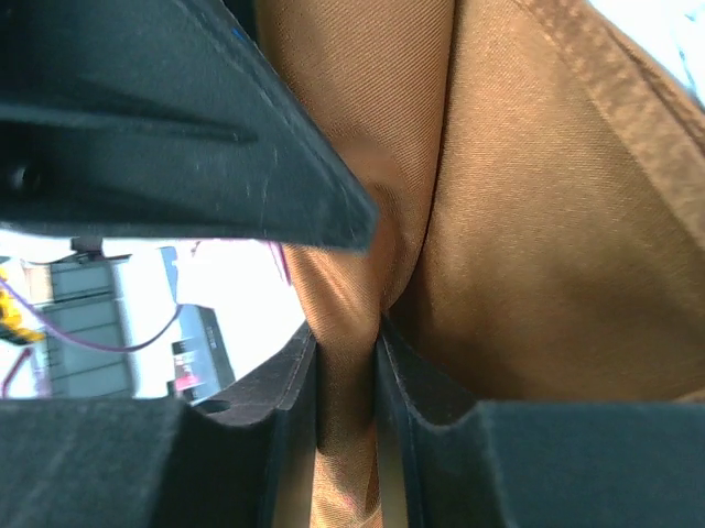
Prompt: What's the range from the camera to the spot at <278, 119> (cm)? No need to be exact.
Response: Around 9 cm.

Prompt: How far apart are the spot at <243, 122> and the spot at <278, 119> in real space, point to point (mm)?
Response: Around 7 mm.

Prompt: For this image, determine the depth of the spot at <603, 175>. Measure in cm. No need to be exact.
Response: Around 8 cm.

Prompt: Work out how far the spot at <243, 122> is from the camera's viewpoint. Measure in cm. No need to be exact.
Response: Around 9 cm.

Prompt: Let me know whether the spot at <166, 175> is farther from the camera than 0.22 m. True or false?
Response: False.

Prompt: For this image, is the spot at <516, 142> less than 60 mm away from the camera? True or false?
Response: False.

